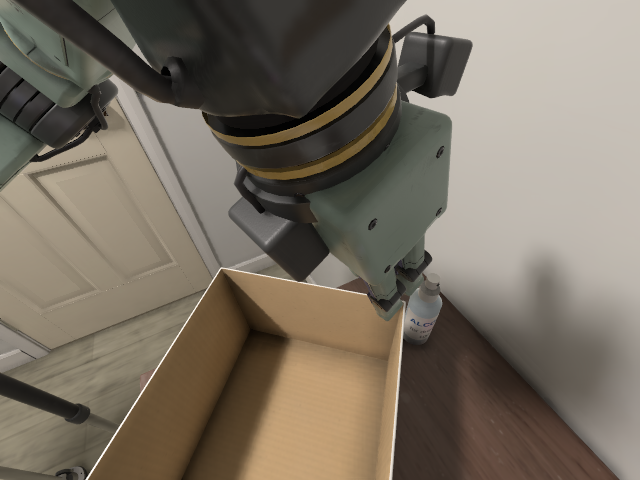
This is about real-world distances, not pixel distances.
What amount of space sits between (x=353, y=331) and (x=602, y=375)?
0.258m

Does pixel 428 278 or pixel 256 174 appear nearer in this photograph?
pixel 256 174

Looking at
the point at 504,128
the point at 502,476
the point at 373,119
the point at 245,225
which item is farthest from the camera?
the point at 502,476

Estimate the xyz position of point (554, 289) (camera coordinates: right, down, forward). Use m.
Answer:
(0.249, 0.053, 0.311)

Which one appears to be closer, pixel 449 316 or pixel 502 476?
pixel 502 476

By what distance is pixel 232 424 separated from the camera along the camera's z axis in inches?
14.68

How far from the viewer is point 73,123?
280mm

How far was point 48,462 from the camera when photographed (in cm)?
106.9

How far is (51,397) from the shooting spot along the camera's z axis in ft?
2.362

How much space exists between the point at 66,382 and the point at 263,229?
1.701 metres

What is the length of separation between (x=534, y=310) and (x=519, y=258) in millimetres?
65

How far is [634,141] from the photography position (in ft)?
0.699

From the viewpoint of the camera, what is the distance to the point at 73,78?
20.6 cm

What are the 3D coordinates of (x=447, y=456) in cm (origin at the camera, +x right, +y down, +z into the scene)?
(14.8, 25.1, 34.0)

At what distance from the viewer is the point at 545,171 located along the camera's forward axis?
0.277m

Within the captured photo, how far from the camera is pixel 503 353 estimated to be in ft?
1.363

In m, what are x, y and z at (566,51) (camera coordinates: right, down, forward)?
(0.194, -0.148, 0.230)

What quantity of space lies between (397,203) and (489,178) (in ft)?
0.977

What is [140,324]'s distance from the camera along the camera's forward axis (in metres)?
1.447

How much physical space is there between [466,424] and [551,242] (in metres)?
0.240

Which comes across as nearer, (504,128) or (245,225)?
(245,225)

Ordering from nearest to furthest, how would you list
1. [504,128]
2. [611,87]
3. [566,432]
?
[611,87], [504,128], [566,432]

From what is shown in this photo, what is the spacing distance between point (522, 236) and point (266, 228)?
0.323 meters
